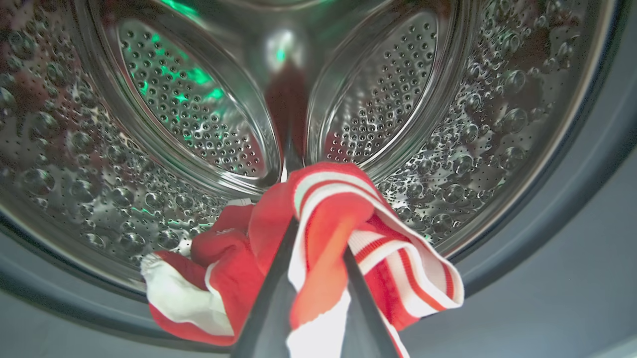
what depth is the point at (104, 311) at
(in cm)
Approximately 14.4 cm.
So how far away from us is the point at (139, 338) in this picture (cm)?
Its depth is about 14.4 cm.
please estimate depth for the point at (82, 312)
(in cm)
That's 13.6 cm.
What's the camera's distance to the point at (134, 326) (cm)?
That's 14.7 cm.
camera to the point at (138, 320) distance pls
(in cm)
About 15.1 cm from the camera.
